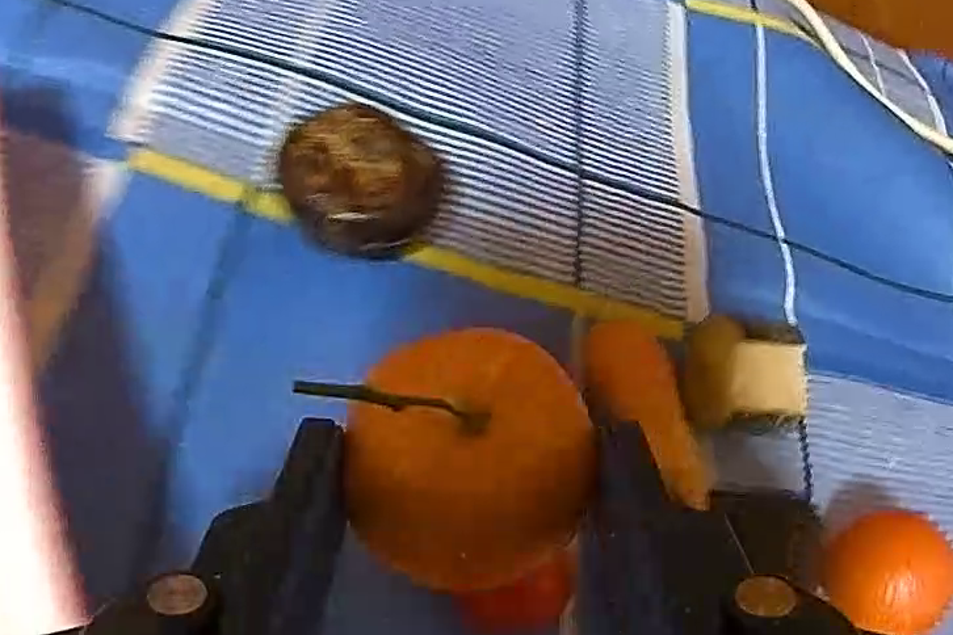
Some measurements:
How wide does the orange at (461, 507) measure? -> about 3.5 cm
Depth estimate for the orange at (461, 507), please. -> about 10.5 cm
